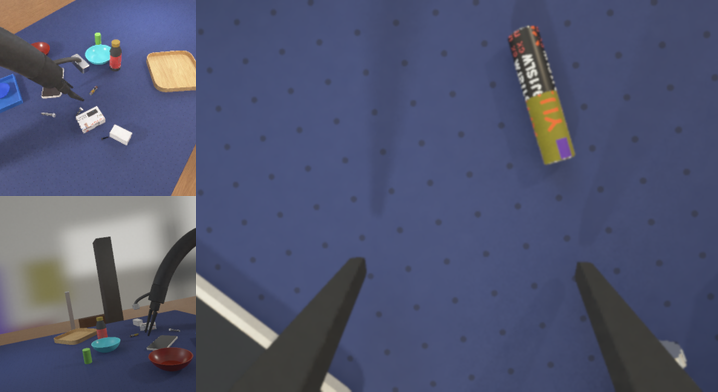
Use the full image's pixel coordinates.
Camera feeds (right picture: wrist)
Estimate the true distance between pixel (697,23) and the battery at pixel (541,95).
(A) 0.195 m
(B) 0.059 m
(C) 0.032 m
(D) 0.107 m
B
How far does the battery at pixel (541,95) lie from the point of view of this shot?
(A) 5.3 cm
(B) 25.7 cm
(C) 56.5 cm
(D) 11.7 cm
D
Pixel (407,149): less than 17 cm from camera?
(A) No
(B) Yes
B
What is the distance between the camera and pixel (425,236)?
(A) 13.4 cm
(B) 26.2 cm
A
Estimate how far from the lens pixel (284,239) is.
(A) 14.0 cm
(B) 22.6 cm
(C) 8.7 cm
A
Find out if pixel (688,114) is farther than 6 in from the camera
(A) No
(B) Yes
A
